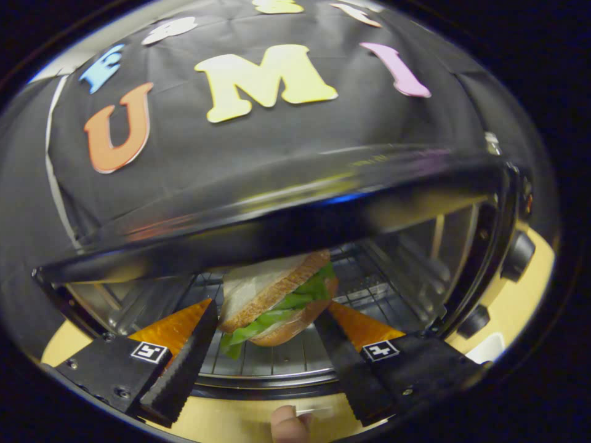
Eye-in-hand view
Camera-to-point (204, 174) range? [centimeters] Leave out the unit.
45.1
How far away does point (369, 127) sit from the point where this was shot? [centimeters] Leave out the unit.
46.9
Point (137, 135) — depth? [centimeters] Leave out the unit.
37.6
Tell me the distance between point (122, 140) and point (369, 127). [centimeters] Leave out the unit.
71.6
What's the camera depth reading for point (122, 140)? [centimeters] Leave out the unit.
36.9
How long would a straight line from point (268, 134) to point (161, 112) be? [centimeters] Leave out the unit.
31.2
